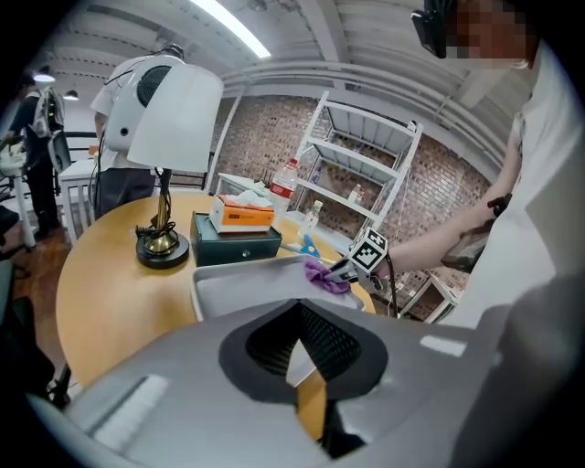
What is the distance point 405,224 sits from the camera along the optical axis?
1.436 meters

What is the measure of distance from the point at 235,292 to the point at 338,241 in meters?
1.288

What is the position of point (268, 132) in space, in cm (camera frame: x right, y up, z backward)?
(-45.5, 168.7, -200.9)

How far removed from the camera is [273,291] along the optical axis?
0.306 meters

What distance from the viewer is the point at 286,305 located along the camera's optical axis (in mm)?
95

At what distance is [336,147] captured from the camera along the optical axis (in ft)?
3.528

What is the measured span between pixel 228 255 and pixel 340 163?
5.532 feet

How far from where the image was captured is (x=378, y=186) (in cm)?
148.6

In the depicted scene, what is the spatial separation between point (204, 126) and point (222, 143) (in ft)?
10.443

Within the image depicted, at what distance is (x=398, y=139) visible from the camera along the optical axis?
980mm

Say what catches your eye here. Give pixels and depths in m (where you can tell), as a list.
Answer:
- cloth [321, 273]: 0.393 m
- desk lamp [164, 183]

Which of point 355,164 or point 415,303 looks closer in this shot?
point 355,164

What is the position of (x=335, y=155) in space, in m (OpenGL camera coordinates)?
(0.431, 0.824, -1.353)

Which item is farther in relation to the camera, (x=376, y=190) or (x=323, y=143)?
(x=376, y=190)

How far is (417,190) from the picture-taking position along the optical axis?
1.308 metres

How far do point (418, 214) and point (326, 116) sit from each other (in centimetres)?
179.6

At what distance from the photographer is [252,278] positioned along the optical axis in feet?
1.030

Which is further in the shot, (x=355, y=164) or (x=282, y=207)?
(x=355, y=164)
